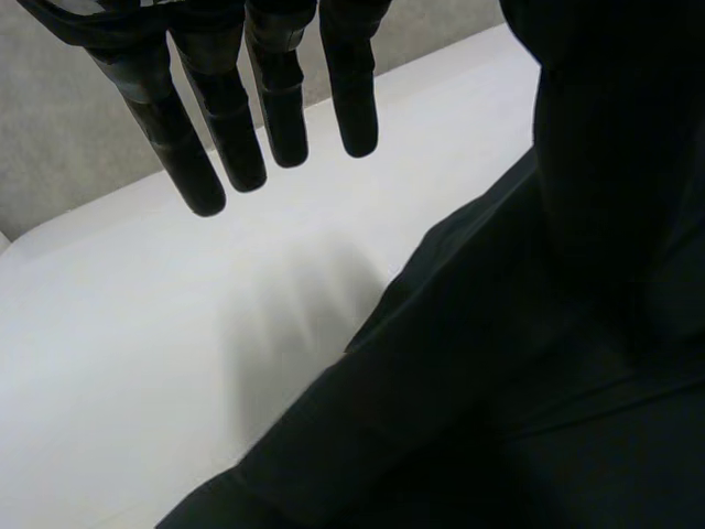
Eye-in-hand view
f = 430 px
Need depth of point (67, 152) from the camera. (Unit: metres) about 0.580 m
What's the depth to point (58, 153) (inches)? about 22.7 in
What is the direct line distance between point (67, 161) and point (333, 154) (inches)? about 15.3 in
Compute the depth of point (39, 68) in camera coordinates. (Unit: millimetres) about 527 mm
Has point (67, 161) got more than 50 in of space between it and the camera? no
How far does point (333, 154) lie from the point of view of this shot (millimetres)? about 464 mm
